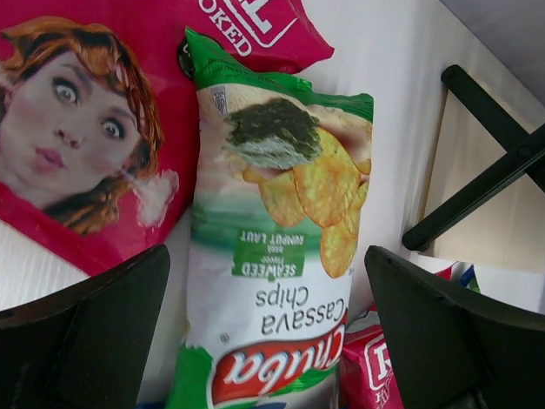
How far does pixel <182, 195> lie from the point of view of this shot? 23.3 centimetres
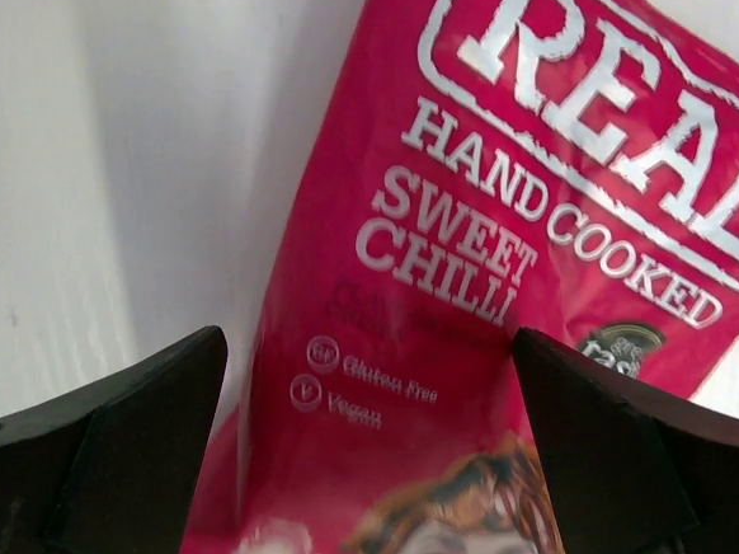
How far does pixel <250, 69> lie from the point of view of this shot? 15.6 centimetres
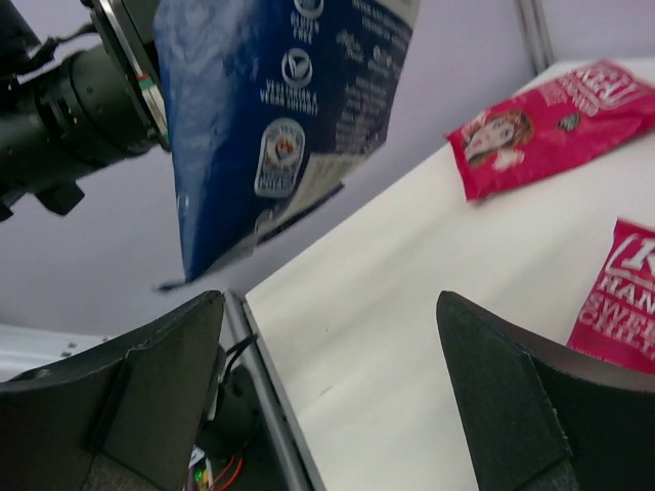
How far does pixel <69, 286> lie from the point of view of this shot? 59.8 centimetres
